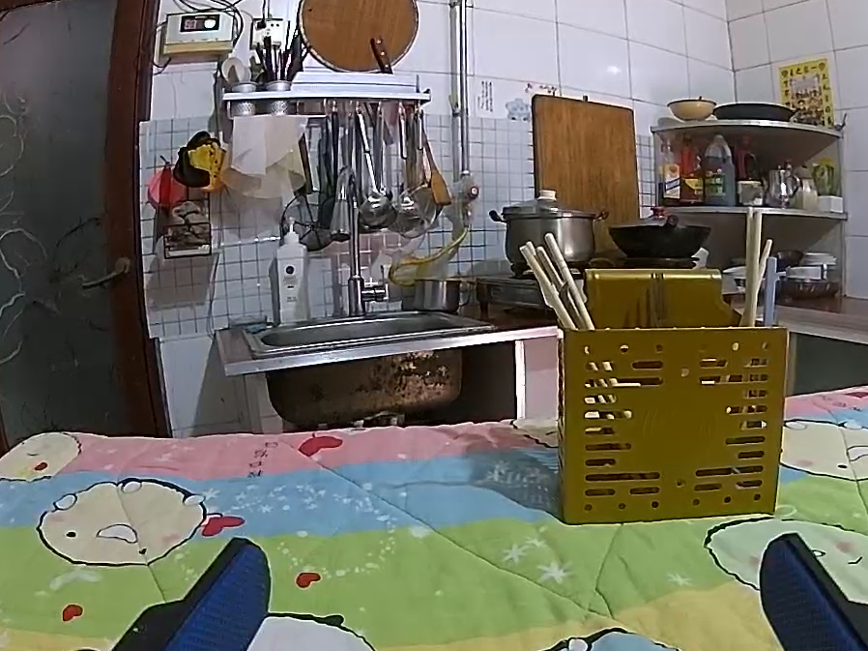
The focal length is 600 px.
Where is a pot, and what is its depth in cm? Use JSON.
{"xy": [658, 238], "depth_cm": 165.8}
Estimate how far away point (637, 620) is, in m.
0.27
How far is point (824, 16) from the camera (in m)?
1.81
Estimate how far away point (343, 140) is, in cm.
149.0
